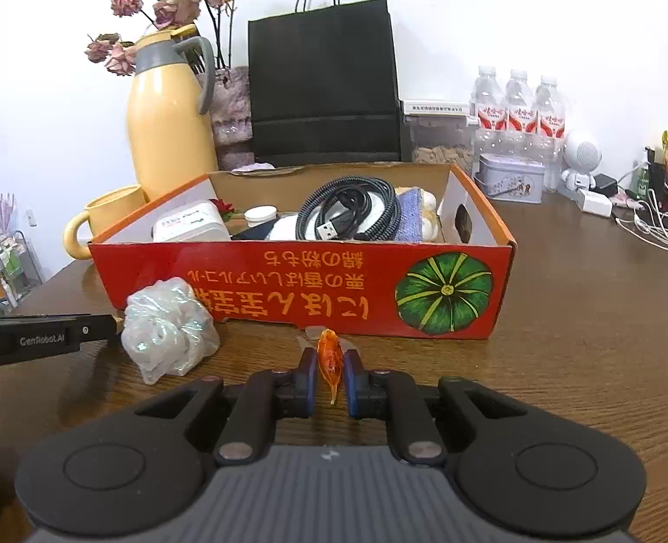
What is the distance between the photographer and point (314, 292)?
0.647 ft

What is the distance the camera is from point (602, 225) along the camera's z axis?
36.1 centimetres

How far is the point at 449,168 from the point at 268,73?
0.347 m

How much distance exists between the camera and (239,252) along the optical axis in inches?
7.53

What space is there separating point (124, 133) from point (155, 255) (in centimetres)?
75.9

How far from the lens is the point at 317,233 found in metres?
0.258

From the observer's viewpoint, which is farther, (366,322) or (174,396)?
(366,322)

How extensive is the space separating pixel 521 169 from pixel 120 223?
1.743 ft

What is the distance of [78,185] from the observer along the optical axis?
827mm

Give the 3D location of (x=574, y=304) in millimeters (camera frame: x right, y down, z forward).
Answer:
(203, 27, 216)

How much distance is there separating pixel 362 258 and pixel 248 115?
46.8cm

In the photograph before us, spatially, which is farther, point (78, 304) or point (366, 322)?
point (78, 304)

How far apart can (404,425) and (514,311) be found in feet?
0.646

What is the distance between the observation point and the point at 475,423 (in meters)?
0.061

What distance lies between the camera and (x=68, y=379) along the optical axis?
17.6 centimetres

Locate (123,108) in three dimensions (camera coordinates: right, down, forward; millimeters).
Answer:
(-570, -445, 656)

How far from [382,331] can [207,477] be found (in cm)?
16.8

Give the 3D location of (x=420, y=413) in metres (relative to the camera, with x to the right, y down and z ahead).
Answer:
(0.020, 0.033, 0.069)

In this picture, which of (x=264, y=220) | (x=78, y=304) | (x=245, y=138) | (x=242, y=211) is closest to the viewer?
(x=78, y=304)

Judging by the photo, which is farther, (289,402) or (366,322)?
(366,322)

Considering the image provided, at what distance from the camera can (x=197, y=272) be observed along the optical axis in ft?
0.678

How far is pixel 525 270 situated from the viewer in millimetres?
268

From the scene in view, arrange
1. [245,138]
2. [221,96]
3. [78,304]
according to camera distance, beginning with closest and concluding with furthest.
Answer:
[78,304]
[221,96]
[245,138]
